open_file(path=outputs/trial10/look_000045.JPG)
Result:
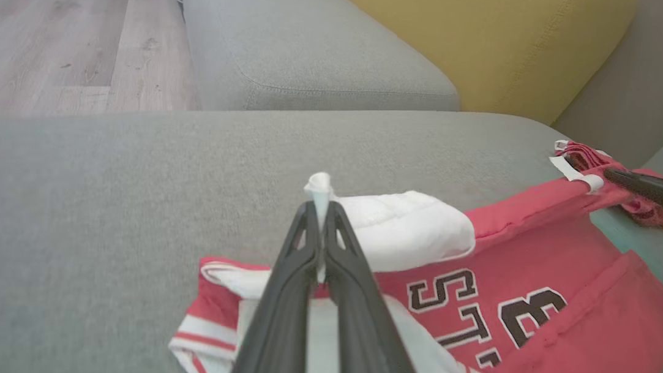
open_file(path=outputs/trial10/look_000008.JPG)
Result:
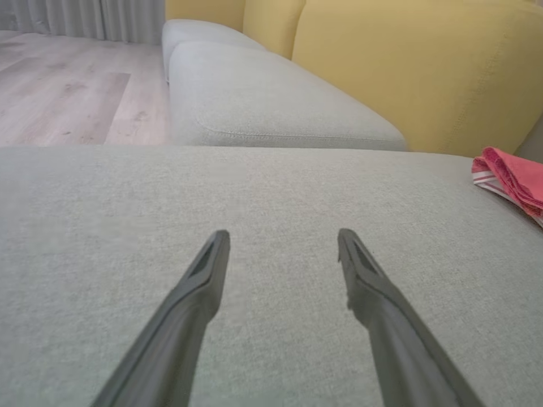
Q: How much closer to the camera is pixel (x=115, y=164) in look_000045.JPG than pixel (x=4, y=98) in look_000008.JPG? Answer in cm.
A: 109.3 cm
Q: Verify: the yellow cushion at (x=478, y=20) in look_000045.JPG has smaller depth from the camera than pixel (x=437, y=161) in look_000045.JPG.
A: no
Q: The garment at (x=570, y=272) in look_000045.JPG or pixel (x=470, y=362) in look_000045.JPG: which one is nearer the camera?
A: pixel (x=470, y=362) in look_000045.JPG
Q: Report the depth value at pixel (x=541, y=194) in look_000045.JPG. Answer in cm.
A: 27.6 cm
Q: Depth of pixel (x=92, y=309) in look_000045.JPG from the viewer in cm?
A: 16.1 cm
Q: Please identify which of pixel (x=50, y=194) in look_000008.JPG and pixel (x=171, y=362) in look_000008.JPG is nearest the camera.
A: pixel (x=171, y=362) in look_000008.JPG
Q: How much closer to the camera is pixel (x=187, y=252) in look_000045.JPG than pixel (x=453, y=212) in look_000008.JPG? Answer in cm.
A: 11.0 cm
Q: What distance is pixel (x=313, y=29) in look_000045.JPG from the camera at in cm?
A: 67.0 cm
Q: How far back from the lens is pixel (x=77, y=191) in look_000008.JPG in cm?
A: 24.6 cm
